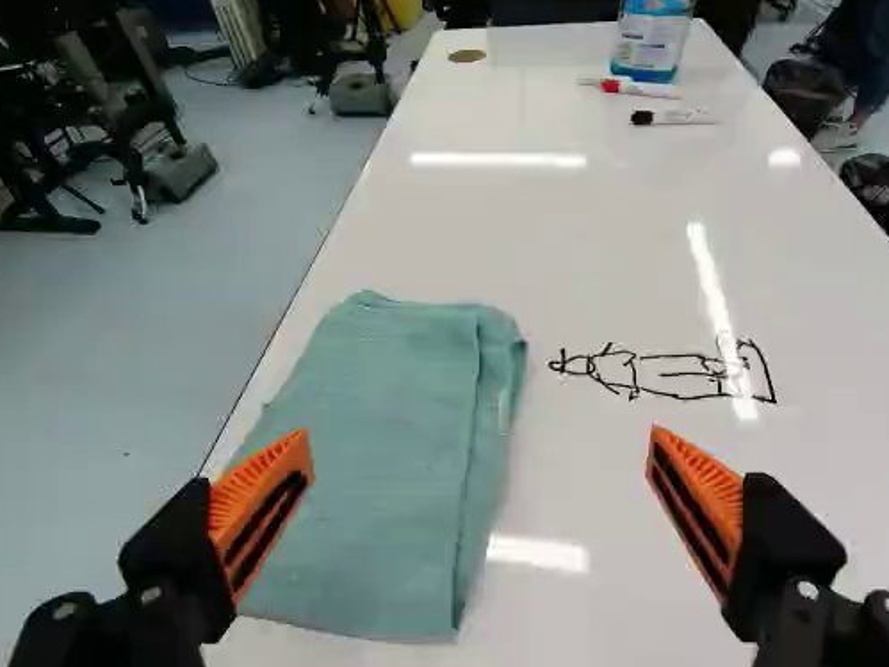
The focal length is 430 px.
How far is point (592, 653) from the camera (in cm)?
20.2
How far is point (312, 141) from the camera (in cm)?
240.8
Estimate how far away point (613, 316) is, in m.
0.361
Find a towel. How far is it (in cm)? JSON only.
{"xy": [376, 461], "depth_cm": 26.1}
